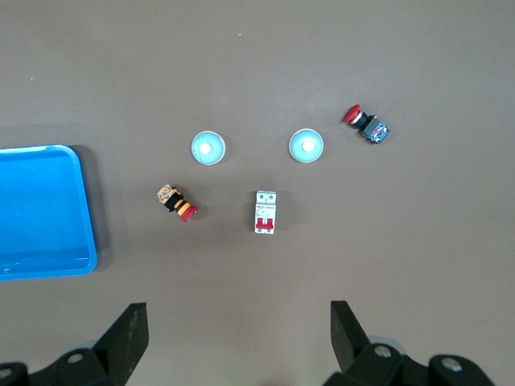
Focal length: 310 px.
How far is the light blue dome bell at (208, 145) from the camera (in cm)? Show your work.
Physical size: about 6.0 cm
Edge pixels: (208, 131), (208, 164)
Apparent size = 164 - 131 = 33 px
Depth = focal length * physical size / apparent size = 310 * 6.0 / 33 = 56.4 cm
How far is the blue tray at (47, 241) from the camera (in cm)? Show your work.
Physical size: about 26.2 cm
Edge pixels: (39, 146), (49, 276)
Apparent size = sqrt((49 - 39)^2 + (276 - 146)^2) = 130 px
Depth = focal length * physical size / apparent size = 310 * 26.2 / 130 = 62.5 cm
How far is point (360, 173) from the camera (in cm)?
60.1
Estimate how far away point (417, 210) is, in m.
0.609
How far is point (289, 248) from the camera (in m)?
0.633
